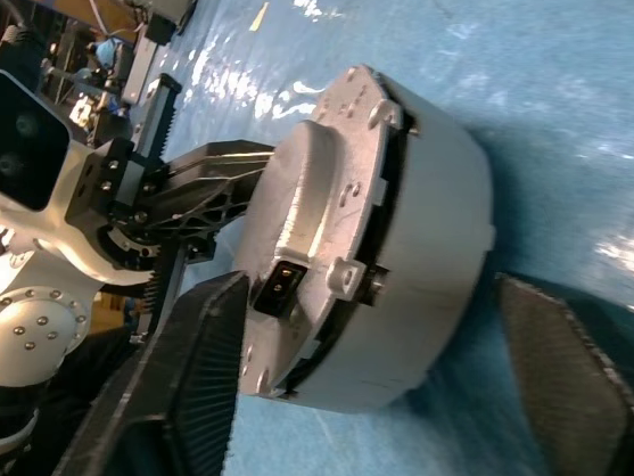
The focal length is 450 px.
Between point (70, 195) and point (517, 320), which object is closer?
point (517, 320)

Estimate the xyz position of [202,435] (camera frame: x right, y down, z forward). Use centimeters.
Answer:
(-1.7, 3.0, 6.7)

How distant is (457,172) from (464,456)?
0.065 metres

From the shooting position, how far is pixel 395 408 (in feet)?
0.408

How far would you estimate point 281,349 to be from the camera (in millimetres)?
103

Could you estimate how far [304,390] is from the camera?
0.104m

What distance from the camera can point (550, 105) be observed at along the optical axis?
0.360 feet

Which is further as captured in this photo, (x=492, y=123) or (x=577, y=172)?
(x=492, y=123)

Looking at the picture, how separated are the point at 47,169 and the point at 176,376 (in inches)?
6.00

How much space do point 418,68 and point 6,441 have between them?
327mm

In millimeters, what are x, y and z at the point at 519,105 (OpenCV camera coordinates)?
(53, -35, 118)

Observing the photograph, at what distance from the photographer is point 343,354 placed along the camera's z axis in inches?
3.82

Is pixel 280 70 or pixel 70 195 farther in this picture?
pixel 280 70

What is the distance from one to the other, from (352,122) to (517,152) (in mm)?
43

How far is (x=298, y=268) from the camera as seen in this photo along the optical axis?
0.338 ft

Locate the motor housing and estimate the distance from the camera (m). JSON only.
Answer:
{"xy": [418, 244], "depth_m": 0.093}

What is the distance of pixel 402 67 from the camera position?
6.81 inches

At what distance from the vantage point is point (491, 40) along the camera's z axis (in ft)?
0.440
